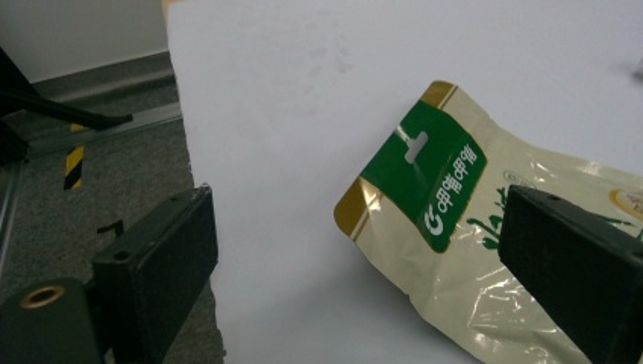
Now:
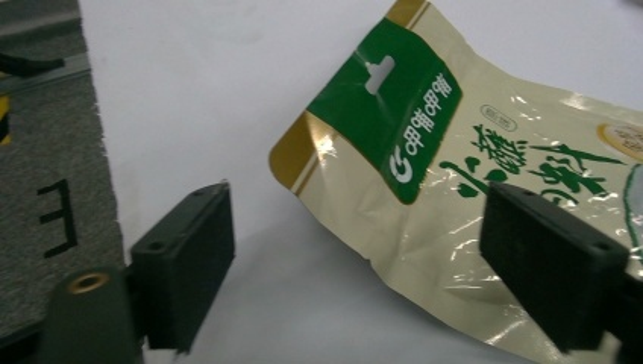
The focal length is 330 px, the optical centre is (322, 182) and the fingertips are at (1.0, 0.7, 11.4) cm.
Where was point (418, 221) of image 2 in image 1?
[448, 268]
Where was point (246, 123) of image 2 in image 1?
[306, 180]
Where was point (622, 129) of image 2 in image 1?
[634, 195]
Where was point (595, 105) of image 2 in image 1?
[609, 172]
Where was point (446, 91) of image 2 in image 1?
[472, 159]
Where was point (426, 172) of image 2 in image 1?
[455, 226]
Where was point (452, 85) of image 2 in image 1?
[478, 154]
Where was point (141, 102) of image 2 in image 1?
[222, 161]
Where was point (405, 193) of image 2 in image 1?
[437, 243]
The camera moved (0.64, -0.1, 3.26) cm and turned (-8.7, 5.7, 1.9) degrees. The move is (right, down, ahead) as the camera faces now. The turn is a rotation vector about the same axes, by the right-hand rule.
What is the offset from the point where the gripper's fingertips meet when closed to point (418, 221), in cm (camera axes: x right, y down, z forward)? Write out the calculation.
Match in image 1: (448, 268)
Lens distortion: small
Without the rotation = (448, 268) rotated by (8.7, -5.7, -1.9) degrees = (411, 211)
Disparity in y = 211 − 221 = -10 px
Pixels from centre = 211 − 182 = 29 px
Depth = (focal length × move down − pixels from centre × move ahead) / disparity = (330 × (-0.1) − 29 × 3.26) / (-10) = (-33 − 94.54) / (-10) = -127.54 / (-10) = 12.8 cm
Right of the camera = (x − centre x) × depth / focal length = (418 − 322) × 12.8 / 330 = 3.7 cm
Down from the camera = (y − centre y) × depth / focal length = (221 − 182) × 12.8 / 330 = 1.5 cm
Offset = (right, down, depth) − fingertips = (3.7, 1.5, 12.8) − (1.0, 0.7, 11.4) = (2.7, 0.8, 1.4) cm
Between the fingers? maybe
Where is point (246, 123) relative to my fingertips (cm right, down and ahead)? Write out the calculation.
Match in image 1: (306, 180)
Lens distortion: small
Without the rotation = (306, 180) rotated by (8.7, -5.7, -1.9) degrees = (271, 130)
Disparity in x = 271 − 246 = 25 px
Pixels from centre = 271 − 322 = -51 px
Depth = (focal length × move right − pixels from centre × move ahead) / disparity = (330 × 0.64 − (-51) × 3.26) / 25 = (211.2 − (-166.26)) / 25 = 377.46 / 25 = 15.1 cm
Right of the camera = (x − centre x) × depth / focal length = (246 − 322) × 15.1 / 330 = -3.5 cm
Down from the camera = (y − centre y) × depth / focal length = (123 − 182) × 15.1 / 330 = -2.7 cm
Offset = (right, down, depth) − fingertips = (-3.5, -2.7, 15.1) − (1.0, 0.7, 11.4) = (-4.5, -3.4, 3.7) cm
Between the fingers? no
